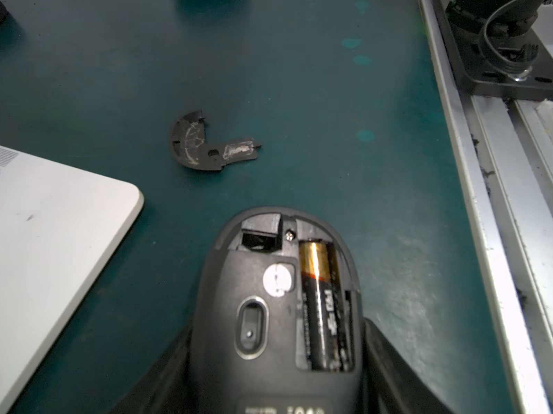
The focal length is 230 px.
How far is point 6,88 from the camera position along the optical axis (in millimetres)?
191

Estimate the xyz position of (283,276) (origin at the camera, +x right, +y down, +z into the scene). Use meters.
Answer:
(0.002, 0.020, 0.072)

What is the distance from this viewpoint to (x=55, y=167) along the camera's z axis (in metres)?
0.14

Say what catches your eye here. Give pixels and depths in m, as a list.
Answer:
- black curved plastic battery lid (203, 147): 0.150 m
- black wireless mouse (275, 286): 0.071 m
- black-and-copper AA battery (322, 304): 0.070 m

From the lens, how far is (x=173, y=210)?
12.9 cm

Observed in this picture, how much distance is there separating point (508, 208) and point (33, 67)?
1.224 feet

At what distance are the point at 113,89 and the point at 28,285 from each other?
0.15 m

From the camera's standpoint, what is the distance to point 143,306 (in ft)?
0.35

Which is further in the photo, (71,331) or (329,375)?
(71,331)

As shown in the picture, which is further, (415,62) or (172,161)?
(415,62)

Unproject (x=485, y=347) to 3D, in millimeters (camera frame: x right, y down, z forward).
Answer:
(85, 53, 94)

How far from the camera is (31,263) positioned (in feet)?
0.36

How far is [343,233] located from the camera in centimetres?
12.0

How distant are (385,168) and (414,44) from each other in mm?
152

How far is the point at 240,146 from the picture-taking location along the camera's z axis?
0.491ft

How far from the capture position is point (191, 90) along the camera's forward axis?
183mm

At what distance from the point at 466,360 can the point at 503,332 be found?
2.1cm

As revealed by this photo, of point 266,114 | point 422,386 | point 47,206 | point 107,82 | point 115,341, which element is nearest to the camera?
point 422,386
